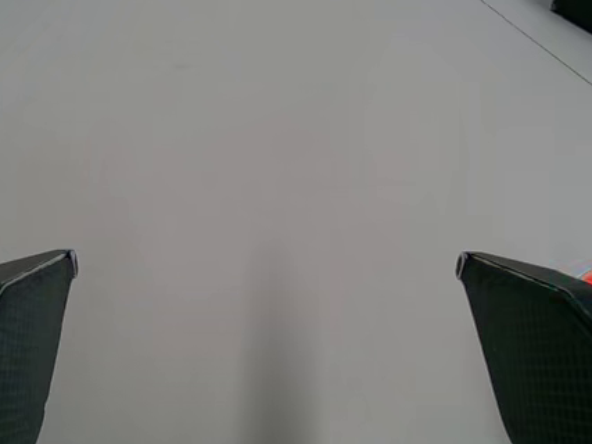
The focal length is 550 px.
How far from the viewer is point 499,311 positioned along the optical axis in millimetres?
91

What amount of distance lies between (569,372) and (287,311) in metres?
0.10

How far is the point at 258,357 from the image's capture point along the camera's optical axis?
153 mm

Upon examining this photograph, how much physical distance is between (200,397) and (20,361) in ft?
0.24

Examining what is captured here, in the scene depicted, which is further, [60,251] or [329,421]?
[329,421]

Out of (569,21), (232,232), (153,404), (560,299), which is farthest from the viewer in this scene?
(569,21)

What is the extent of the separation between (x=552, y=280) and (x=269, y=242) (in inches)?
4.47

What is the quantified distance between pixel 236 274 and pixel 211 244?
13 mm

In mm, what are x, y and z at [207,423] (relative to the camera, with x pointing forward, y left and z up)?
(135, 22, -51)

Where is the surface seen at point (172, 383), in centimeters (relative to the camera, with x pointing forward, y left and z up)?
(13.9, 3.2, -4.2)

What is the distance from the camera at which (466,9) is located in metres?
0.40

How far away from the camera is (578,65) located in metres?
0.39

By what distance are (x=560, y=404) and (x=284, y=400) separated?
0.09 metres

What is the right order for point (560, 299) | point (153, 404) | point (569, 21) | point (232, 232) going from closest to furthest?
point (560, 299), point (153, 404), point (232, 232), point (569, 21)

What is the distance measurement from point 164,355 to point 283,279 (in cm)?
4.8

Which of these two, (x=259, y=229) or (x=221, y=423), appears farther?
(x=259, y=229)

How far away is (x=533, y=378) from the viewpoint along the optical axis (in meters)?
0.08

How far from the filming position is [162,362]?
0.14 metres

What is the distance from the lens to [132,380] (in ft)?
0.44

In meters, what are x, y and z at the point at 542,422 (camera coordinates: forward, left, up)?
(0.077, -0.034, -0.027)

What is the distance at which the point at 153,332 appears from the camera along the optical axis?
0.15 m

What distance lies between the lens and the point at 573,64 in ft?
1.27

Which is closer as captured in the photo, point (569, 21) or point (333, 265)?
point (333, 265)
